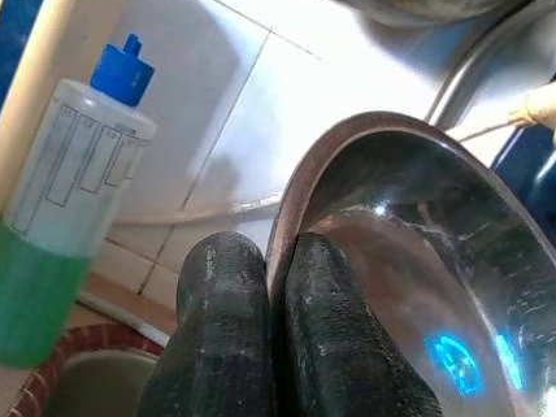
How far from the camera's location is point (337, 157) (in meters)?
0.143

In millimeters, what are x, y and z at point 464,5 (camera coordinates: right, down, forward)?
(129, -141, 383)

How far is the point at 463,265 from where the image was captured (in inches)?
8.73

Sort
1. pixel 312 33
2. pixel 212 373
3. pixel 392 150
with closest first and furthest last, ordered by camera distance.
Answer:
pixel 212 373, pixel 392 150, pixel 312 33

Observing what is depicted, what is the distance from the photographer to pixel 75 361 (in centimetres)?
35.7

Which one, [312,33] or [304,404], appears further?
[312,33]

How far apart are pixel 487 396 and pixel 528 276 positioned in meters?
0.051

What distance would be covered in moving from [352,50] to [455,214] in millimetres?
294

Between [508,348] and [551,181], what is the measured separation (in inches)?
12.10

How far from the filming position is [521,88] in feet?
1.559

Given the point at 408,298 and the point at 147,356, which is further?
the point at 147,356

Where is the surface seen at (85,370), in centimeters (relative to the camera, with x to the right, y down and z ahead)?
(-14.2, 11.9, 36.7)

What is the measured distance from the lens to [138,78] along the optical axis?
28.8cm

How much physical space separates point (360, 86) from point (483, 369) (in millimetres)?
315

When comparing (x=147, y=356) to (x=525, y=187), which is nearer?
(x=147, y=356)

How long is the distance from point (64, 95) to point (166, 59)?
0.623 ft

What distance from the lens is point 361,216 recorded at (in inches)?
7.70

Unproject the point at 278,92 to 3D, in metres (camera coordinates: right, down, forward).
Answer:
(0.000, -0.102, 0.469)

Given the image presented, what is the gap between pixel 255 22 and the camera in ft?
1.489

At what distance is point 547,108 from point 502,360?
167 mm

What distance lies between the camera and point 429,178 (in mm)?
199

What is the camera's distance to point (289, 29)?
0.458 m

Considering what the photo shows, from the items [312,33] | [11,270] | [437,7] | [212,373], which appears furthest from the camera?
[312,33]
